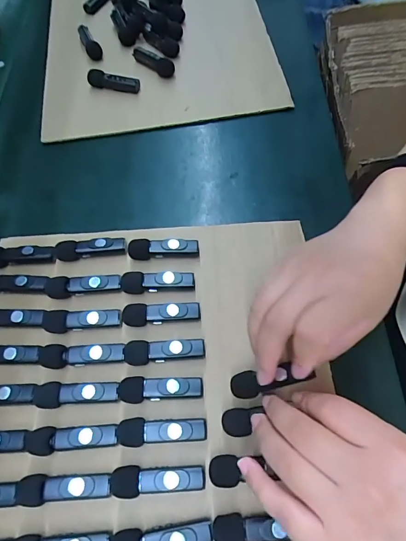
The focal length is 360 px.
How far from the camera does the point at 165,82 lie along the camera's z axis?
0.459 meters

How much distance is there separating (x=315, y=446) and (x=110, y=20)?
1.882 ft

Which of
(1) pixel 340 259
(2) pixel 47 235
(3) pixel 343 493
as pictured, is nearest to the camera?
(3) pixel 343 493

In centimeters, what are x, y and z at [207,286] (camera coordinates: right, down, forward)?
(0.4, 1.5, 32.8)

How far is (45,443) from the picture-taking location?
26.5cm

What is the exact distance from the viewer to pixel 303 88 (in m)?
0.445

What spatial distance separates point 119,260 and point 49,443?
0.160 m

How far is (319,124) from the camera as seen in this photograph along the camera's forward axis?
428 millimetres

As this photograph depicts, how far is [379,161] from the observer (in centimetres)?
48.9

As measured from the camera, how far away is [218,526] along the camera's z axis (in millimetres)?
240

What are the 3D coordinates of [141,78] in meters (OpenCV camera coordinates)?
(-0.075, -0.235, 0.446)

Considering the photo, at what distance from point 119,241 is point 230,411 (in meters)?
0.180

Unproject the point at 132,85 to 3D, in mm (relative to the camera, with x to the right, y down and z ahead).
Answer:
(-86, -225, 442)

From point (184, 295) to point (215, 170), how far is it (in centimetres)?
14.8

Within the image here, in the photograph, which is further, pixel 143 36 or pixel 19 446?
pixel 143 36

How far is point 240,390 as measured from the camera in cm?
27.8

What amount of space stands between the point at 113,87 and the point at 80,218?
193 millimetres

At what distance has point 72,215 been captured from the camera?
366 mm

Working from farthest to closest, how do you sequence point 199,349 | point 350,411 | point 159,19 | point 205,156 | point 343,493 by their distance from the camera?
point 159,19 > point 205,156 > point 199,349 > point 350,411 > point 343,493

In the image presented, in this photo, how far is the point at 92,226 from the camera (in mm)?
361

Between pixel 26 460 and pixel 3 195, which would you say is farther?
pixel 3 195

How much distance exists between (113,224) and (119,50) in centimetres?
27.1
